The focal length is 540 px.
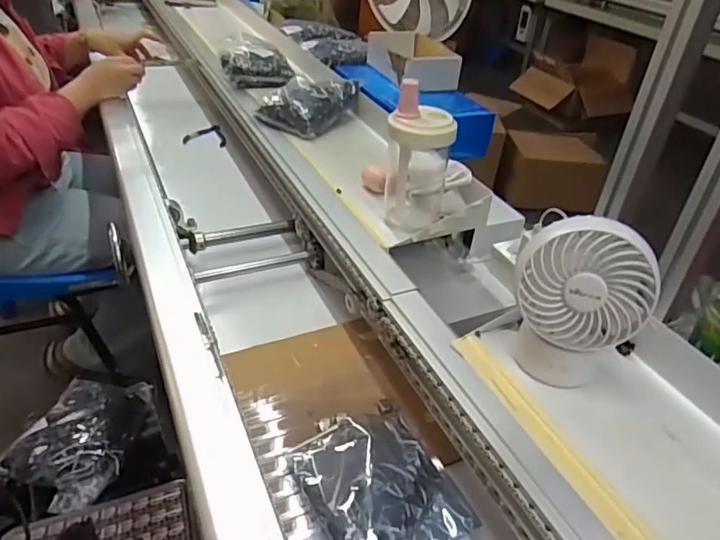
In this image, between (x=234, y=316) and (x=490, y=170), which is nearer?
(x=234, y=316)

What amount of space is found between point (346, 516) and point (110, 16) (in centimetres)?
205.8

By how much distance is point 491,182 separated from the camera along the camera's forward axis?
2184 mm

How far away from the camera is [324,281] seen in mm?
765

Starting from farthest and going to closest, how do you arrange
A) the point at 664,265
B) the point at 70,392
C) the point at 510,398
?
the point at 70,392, the point at 664,265, the point at 510,398

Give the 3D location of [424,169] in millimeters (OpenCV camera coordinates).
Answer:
(87, -136, 723)

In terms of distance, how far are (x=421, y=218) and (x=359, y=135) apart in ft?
0.849

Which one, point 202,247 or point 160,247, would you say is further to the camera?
point 202,247

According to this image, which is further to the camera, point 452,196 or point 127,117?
point 127,117

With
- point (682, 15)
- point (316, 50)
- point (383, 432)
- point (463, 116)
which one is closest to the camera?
point (383, 432)

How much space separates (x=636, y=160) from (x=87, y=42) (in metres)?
1.048

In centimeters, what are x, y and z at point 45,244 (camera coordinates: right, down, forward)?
(-55.9, -4.6, 97.1)

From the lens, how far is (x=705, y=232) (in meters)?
0.644

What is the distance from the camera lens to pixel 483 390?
485mm

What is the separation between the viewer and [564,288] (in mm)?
444

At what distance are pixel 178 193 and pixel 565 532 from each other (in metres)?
0.886

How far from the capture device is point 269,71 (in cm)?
106.8

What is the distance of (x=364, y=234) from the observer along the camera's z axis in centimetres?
68.2

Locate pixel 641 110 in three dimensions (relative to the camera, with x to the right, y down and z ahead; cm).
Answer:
(36.9, -20.9, 69.7)

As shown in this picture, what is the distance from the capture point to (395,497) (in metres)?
0.500

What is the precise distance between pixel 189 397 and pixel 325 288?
0.326m

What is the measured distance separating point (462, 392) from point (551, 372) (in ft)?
0.268

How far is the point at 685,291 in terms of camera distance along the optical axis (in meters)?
0.689
